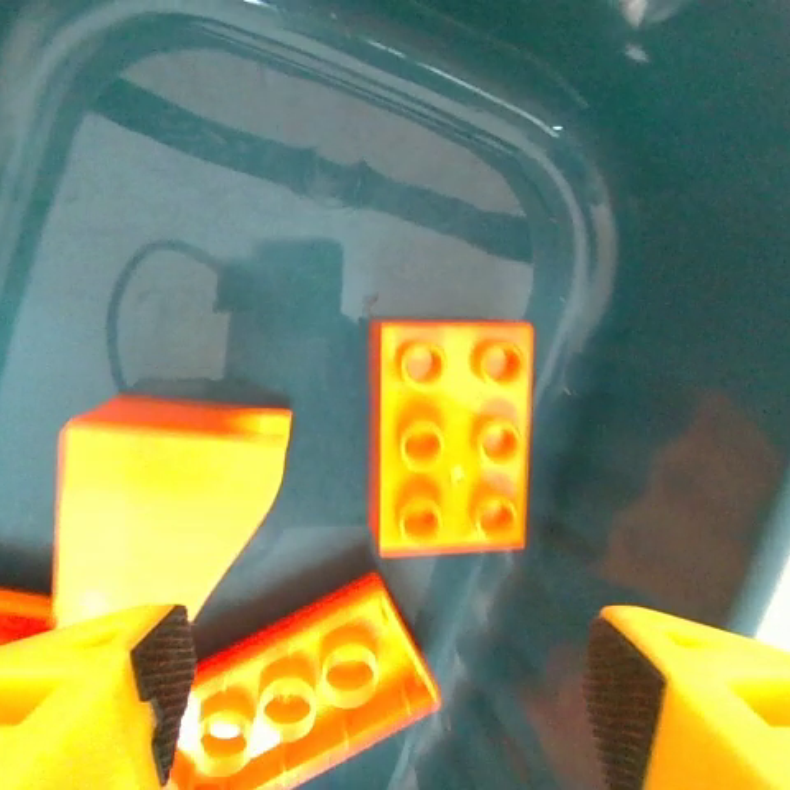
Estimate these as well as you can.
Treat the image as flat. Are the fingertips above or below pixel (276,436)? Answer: below
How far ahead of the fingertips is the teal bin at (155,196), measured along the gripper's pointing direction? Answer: about 70 mm
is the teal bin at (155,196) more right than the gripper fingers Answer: no
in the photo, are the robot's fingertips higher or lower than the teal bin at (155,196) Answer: lower
